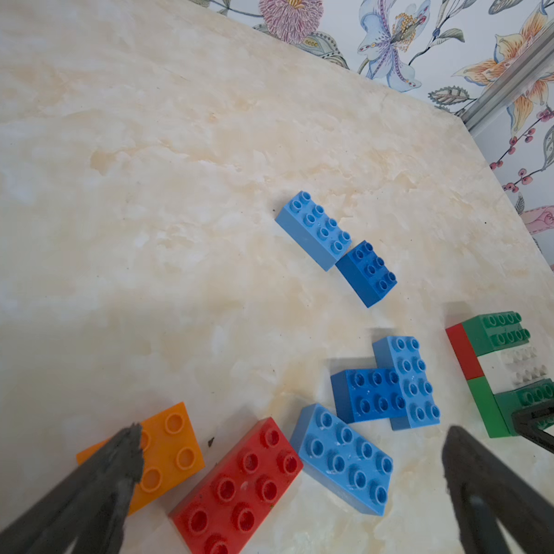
To land the fingertips on the light blue brick located at (344,460), translate the gripper 2.9 centimetres right, 8.5 centimetres down and 5.1 centimetres forward.
To be level with the orange brick located at (169,454), the gripper must still advance 3.1 centimetres.
The horizontal offset in the image from the tool tip to the orange brick located at (169,454) is 5.8 centimetres left.
The side-to-side move that centers the gripper on the red brick located at (238,484) is 2.7 centimetres left.
To face the orange brick located at (169,454) head-on, the arm should shift in its camera frame down.
In the wrist camera frame, the gripper points at the red brick located at (238,484) by going down.
